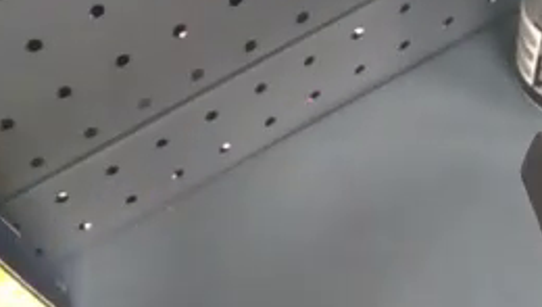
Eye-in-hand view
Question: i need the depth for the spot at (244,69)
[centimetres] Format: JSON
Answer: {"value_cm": 29.4}

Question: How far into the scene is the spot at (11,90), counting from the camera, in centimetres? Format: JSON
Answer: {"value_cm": 24.2}

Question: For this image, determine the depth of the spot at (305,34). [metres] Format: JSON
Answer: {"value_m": 0.299}

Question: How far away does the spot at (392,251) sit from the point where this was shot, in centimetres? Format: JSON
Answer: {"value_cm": 29.6}

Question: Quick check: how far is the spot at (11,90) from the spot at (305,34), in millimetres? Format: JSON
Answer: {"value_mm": 126}

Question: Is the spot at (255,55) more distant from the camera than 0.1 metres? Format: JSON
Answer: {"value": true}

